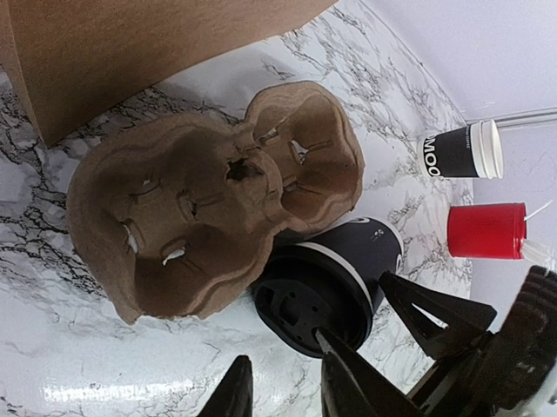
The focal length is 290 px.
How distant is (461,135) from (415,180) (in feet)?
0.327

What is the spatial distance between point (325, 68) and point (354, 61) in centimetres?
6.7

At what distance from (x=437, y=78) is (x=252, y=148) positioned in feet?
1.881

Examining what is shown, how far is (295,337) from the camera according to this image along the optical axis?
20.0 cm

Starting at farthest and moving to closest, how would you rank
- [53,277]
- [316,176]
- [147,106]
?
[316,176]
[147,106]
[53,277]

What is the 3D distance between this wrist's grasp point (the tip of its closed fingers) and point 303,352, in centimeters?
12.2

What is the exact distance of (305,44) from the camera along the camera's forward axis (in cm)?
26.8

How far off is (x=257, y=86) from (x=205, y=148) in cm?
9.8

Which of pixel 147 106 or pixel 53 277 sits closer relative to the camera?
pixel 53 277

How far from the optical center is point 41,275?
0.125 m

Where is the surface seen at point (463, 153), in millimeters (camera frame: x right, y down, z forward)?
(253, -86, 356)

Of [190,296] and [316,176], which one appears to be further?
[316,176]

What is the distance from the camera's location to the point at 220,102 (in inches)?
8.08

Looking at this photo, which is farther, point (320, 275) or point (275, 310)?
point (275, 310)

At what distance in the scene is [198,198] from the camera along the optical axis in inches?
7.05

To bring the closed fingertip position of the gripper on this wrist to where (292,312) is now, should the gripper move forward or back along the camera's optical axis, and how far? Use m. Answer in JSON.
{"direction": "forward", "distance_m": 0.097}

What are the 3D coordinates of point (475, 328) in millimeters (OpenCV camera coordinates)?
(110, 66, 135)

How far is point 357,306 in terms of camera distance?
172mm

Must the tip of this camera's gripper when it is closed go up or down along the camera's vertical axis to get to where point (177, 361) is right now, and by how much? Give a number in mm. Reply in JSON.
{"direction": "down", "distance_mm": 48}

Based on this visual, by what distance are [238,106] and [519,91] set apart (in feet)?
2.365

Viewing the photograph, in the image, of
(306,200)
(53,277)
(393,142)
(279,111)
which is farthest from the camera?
(393,142)

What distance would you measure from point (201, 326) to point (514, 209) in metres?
0.532

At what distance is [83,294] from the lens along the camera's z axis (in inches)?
5.54

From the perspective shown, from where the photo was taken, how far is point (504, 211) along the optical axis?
1.415 feet

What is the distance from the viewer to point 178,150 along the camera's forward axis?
0.154 m

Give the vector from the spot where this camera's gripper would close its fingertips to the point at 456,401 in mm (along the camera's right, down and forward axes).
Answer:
(84, 40, 15)

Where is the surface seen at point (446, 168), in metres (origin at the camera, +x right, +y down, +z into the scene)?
(0.241, -0.068, 0.390)
